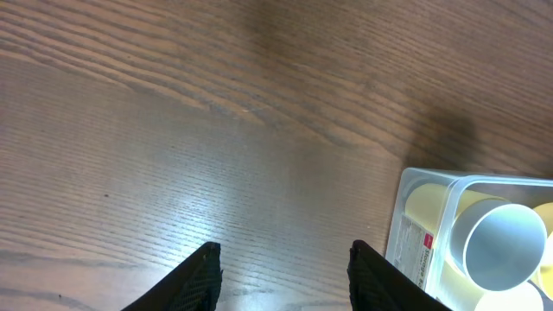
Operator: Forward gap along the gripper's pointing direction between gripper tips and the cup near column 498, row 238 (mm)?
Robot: 114mm from the fingertips.
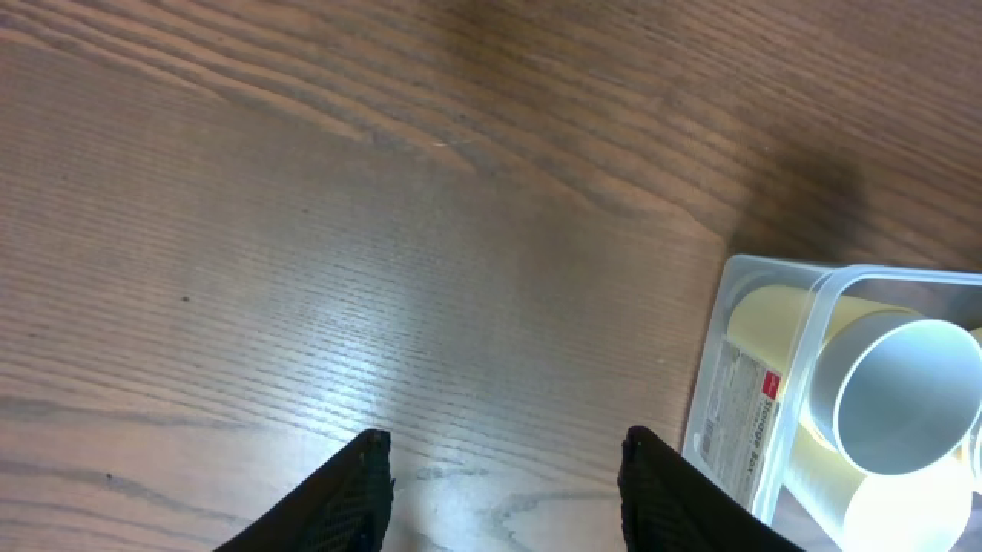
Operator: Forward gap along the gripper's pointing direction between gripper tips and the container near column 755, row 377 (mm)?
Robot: 137mm from the fingertips.
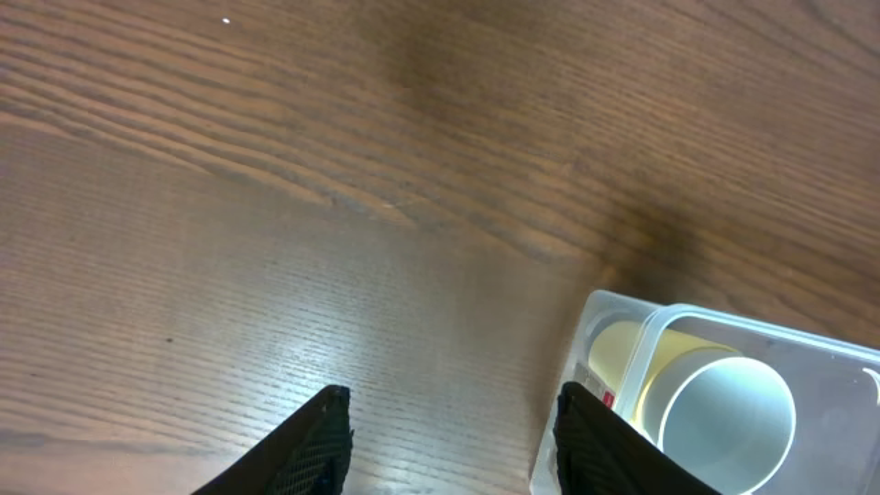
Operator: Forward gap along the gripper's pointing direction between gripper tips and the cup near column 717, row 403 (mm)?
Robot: 120mm from the fingertips.
